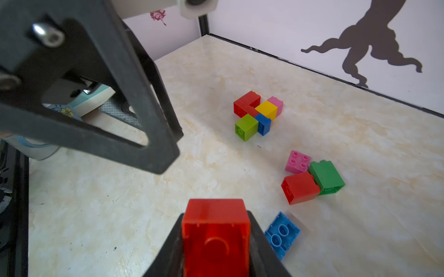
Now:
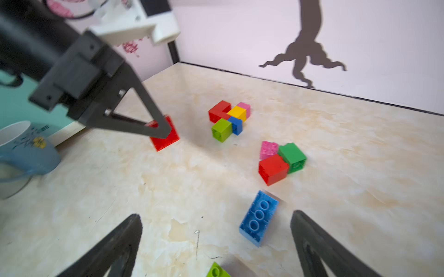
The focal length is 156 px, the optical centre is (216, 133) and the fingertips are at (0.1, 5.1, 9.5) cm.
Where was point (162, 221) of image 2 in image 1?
[173, 217]
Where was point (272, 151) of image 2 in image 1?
[302, 166]
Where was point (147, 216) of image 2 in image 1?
[159, 207]
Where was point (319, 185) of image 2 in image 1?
[353, 218]
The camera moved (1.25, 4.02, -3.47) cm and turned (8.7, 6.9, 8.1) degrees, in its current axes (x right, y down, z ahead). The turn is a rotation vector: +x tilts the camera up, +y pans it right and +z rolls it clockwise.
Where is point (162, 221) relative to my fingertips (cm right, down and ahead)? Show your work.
In image 1: (173, 217)
Lens distortion: small
Corrected for the turn = (173, 217) rotated by (-8.7, -6.9, -8.1) degrees = (162, 263)
Shift in y = 263 - 221 = 42 px
Pixels from centre = 263 - 133 = 130 px
Depth = (focal length · move down - pixels from centre · move ahead) / shift = (156 · 4.02 - 130 · (-3.47)) / 42 = (627.12 - (-451.1)) / 42 = 1078.22 / 42 = 25.7 cm
Right of the camera ≈ -8.9 cm
Down from the camera ≈ 13.7 cm
From the fingertips = (right, down, depth) - fingertips = (-8.9, 13.7, 25.7) - (0.1, 5.1, 9.5) = (-9.0, 8.6, 16.2) cm
Would the fingertips close on that exact spot? no
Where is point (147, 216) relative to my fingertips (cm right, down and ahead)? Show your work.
In image 1: (159, 207)
Lens distortion: small
Corrected for the turn = (159, 207) rotated by (-8.7, -6.9, -8.1) degrees = (145, 254)
Shift in y = 254 - 216 = 38 px
Pixels from centre = 254 - 133 = 121 px
Depth = (focal length · move down - pixels from centre · move ahead) / shift = (156 · 4.02 - 121 · (-3.47)) / 38 = (627.12 - (-419.87)) / 38 = 1046.99 / 38 = 27.6 cm
Right of the camera ≈ -12.2 cm
Down from the camera ≈ 13.8 cm
From the fingertips = (right, down, depth) - fingertips = (-12.2, 13.8, 27.6) - (0.1, 5.1, 9.5) = (-12.3, 8.7, 18.1) cm
Would the fingertips close on that exact spot? no
